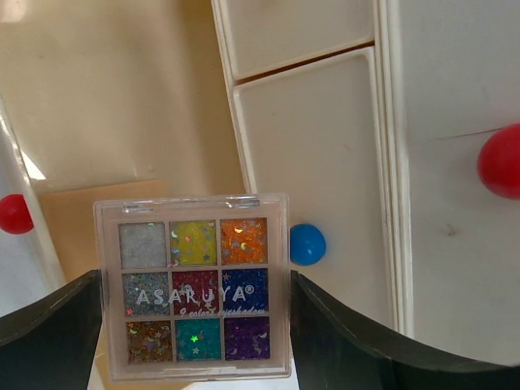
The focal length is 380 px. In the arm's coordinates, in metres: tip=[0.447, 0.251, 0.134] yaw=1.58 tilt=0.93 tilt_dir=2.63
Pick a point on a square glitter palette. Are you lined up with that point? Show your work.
Square glitter palette: pixel (193, 287)
Spot straight below the gripper: (195, 280)
Error right in the picture: about -0.005 m
Error up in the picture: about 0.000 m
Picture right, in the arm's axes = (cos(yaw), sin(yaw)) = (cos(1.58), sin(1.58)) = (-0.009, 1.000)
Picture up, in the arm's axes = (-sin(yaw), cos(yaw)) = (-1.000, -0.009)
Move = error right * picture right + error up * picture up = -0.005 * (-0.009, 1.000) + 0.000 * (-1.000, -0.009) = (0.000, -0.005) m
New position = tip + move = (0.447, 0.251) + (0.000, -0.005) = (0.447, 0.246) m
Distance to move = sqrt(0.000^2 + (-0.005)^2) = 0.005 m
Lined up (within 0.02 m)? 0.005 < 0.02, so yes
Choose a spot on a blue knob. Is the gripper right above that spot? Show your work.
Blue knob: pixel (308, 243)
Spot straight below the gripper: (195, 280)
Error right in the picture: about 0.050 m
Error up in the picture: about 0.013 m
Picture right, in the arm's axes = (cos(yaw), sin(yaw)) = (cos(1.58), sin(1.58)) = (-0.009, 1.000)
Picture up, in the arm's axes = (-sin(yaw), cos(yaw)) = (-1.000, -0.009)
Move = error right * picture right + error up * picture up = 0.050 * (-0.009, 1.000) + 0.013 * (-1.000, -0.009) = (-0.013, 0.050) m
New position = tip + move = (0.447, 0.251) + (-0.013, 0.050) = (0.434, 0.301) m
Distance to move = sqrt((-0.013)^2 + 0.050^2) = 0.052 m
Lined up (within 0.02 m)? 0.052 >= 0.02, so no
